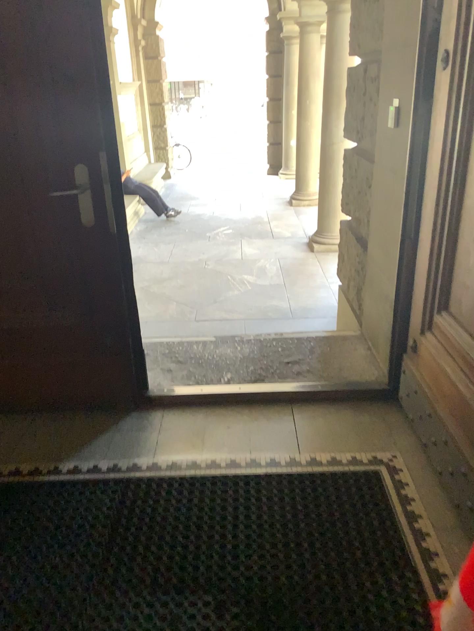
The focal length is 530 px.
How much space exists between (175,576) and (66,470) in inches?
28.3

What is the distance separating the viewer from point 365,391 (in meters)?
2.51

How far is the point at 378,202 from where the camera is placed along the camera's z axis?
9.50ft

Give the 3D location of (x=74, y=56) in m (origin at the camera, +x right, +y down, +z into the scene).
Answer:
(-0.57, -0.89, 1.85)

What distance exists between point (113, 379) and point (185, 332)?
2.60 metres

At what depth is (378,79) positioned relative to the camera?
2.79m

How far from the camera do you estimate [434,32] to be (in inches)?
70.3

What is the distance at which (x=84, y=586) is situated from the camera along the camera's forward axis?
163 centimetres

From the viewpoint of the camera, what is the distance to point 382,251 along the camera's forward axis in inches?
109

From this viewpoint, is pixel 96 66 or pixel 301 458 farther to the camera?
pixel 301 458

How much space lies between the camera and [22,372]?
235cm

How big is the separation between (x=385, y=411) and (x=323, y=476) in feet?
1.79

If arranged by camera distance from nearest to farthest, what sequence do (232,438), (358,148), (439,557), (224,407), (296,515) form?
(439,557), (296,515), (232,438), (224,407), (358,148)

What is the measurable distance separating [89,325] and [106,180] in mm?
628

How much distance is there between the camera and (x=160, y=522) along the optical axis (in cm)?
186

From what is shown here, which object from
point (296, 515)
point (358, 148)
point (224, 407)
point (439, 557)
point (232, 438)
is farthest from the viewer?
point (358, 148)

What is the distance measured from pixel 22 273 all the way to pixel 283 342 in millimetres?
1501

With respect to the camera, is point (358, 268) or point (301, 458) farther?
point (358, 268)

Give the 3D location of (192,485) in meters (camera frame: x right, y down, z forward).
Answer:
(-0.17, 0.68, 2.02)

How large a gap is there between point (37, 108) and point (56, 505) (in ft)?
4.83

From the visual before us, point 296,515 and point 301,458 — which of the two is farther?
point 301,458

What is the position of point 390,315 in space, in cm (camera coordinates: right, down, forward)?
(72, 3, 246)

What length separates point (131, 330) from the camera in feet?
7.63
